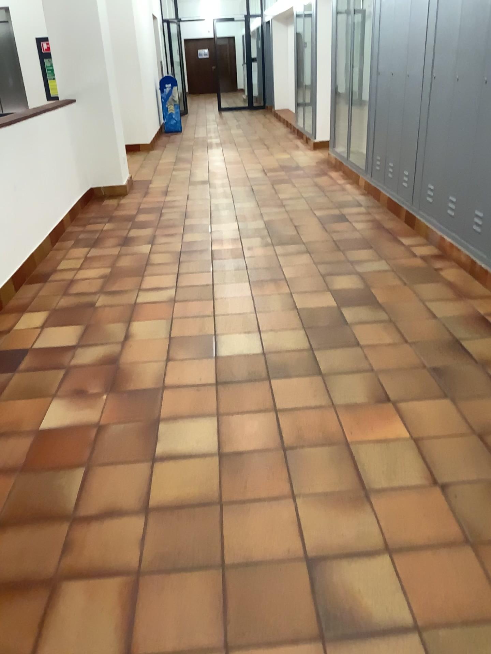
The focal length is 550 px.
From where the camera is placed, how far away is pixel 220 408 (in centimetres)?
236

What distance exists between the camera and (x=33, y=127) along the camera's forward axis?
14.0 feet

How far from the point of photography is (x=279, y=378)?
8.41ft

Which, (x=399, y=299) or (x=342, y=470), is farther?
(x=399, y=299)

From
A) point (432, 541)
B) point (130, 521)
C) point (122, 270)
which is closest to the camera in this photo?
point (432, 541)

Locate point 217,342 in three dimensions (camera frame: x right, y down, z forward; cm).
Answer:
(-14, 12, 291)

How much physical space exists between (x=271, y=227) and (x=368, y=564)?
356 centimetres

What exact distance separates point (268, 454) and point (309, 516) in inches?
13.4

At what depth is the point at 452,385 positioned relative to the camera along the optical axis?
2.44m

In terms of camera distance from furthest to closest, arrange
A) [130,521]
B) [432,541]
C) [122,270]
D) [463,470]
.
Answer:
1. [122,270]
2. [463,470]
3. [130,521]
4. [432,541]

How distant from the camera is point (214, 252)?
4266mm

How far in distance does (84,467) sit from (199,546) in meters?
0.60

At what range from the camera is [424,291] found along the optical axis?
344cm

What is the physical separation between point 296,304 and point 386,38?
3.10 m

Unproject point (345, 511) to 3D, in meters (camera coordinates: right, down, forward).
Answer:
(0.33, 0.63, 1.79)

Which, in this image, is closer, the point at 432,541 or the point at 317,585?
the point at 317,585

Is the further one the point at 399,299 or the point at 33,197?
the point at 33,197

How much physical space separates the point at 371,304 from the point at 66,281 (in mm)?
2116

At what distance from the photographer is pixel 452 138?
12.1 ft

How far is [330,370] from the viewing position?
260cm

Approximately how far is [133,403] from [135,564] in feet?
2.91

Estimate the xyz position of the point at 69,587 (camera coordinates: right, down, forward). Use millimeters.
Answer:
(-505, 772, 1570)

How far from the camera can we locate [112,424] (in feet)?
7.50
